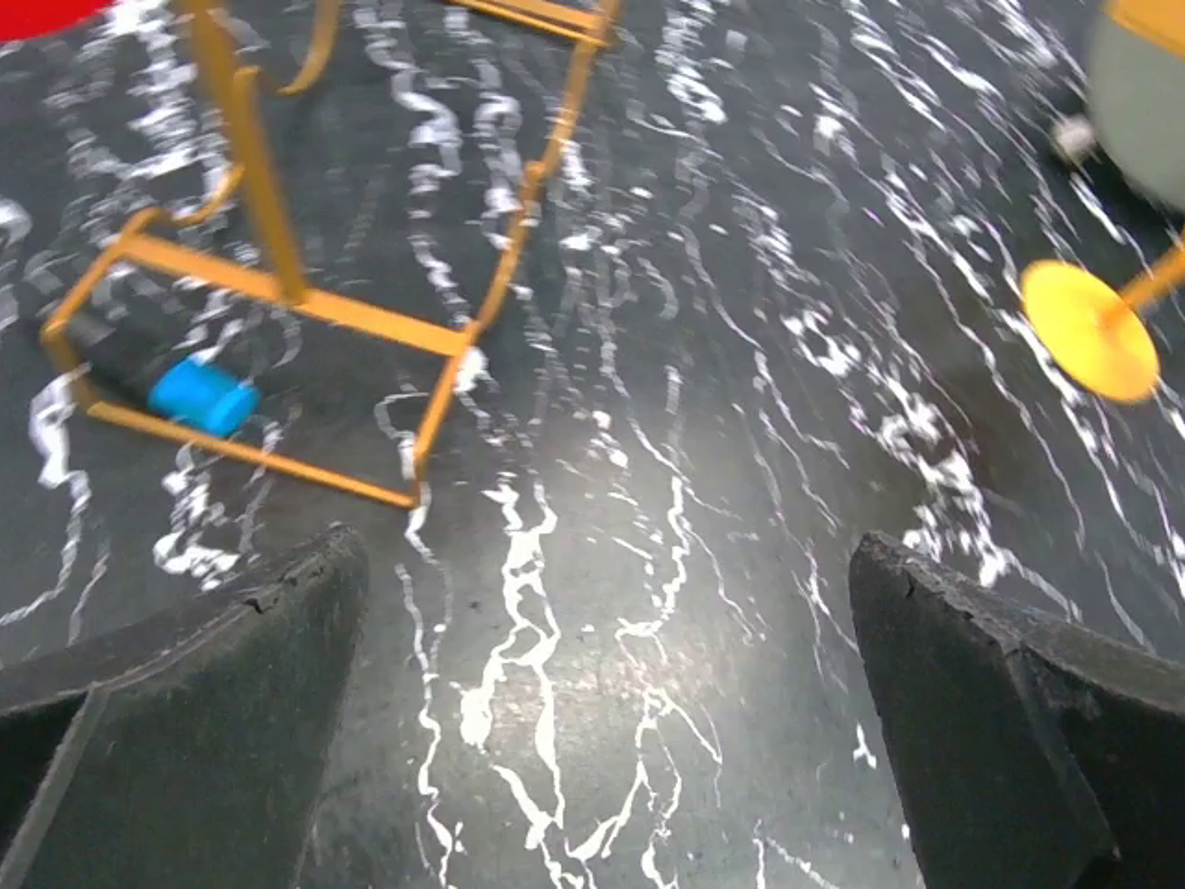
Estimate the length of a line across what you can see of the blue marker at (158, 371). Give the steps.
True span ≈ 2.5 cm
Endpoints: (143, 404), (168, 351)
Apparent span = √((168 - 143)² + (404 - 351)²) = 59 px
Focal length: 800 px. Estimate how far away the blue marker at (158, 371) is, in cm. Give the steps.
Distance from the camera = focal length × true span / apparent span = 800 × 2.5 / 59 = 33.9 cm
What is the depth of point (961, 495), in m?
0.400
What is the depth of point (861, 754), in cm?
33.0
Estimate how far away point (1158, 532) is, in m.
0.410
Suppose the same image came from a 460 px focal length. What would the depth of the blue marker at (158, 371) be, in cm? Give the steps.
Distance from the camera = focal length × true span / apparent span = 460 × 2.5 / 59 = 19.5 cm
